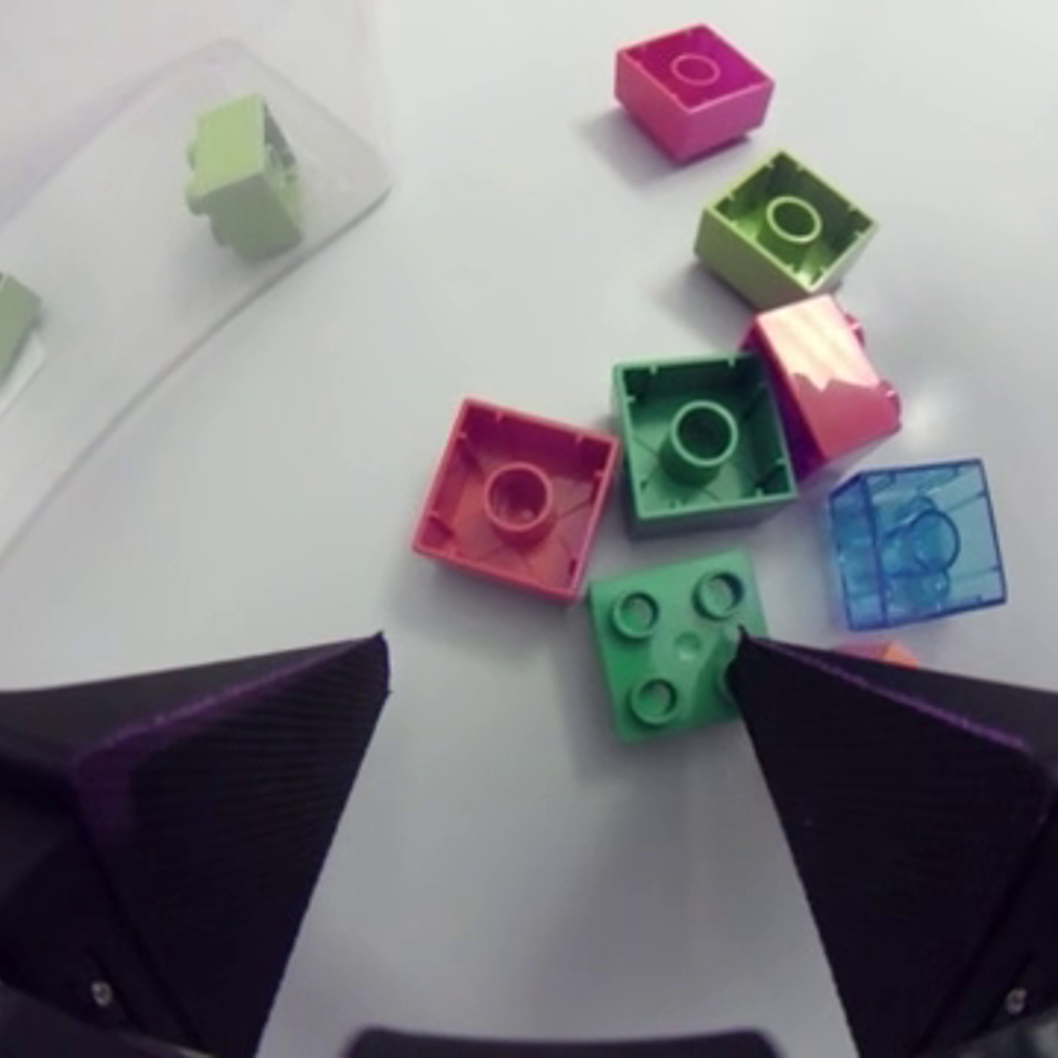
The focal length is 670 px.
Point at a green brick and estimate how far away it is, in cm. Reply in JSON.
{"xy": [677, 630], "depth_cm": 12.0}
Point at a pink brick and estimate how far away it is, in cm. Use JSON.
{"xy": [521, 498], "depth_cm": 13.1}
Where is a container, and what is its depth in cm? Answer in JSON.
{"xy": [92, 268], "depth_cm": 16.8}
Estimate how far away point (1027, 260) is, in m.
0.160
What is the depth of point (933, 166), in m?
0.169
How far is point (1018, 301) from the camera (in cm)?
15.6
